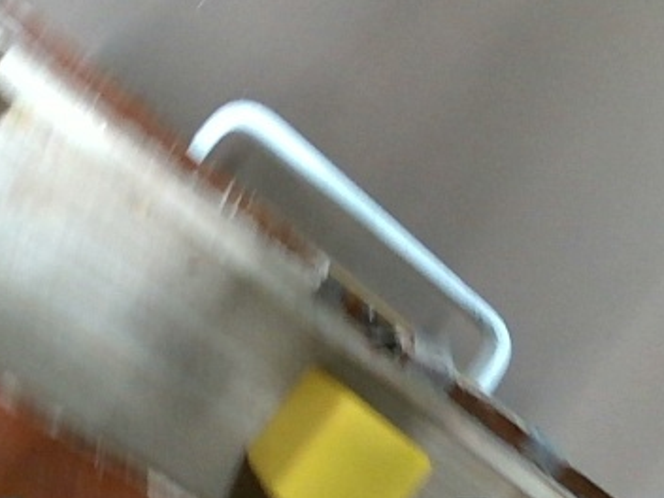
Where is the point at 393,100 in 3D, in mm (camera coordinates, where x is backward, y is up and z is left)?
(-458, 92, -38)

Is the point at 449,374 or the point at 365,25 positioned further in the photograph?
the point at 365,25

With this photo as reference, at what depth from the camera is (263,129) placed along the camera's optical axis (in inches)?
11.02

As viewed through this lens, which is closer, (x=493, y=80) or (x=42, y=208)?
(x=42, y=208)

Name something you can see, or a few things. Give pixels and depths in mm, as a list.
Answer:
- block (336, 459): 286 mm

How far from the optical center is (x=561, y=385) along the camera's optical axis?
519mm

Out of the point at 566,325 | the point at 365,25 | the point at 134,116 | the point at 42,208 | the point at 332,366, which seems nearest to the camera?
the point at 134,116

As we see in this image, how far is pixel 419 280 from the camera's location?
0.478m

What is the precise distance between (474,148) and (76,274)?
0.950 feet

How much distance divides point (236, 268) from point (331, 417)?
0.069m

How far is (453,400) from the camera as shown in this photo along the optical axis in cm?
27.8

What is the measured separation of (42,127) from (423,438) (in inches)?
8.11

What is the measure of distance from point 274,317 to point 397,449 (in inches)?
2.84

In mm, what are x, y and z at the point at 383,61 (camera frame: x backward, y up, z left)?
(-453, 116, -32)

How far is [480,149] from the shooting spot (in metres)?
0.481

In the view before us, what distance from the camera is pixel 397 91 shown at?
0.458 meters

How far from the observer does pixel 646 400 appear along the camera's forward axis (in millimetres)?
542

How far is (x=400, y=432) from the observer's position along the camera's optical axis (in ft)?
0.996
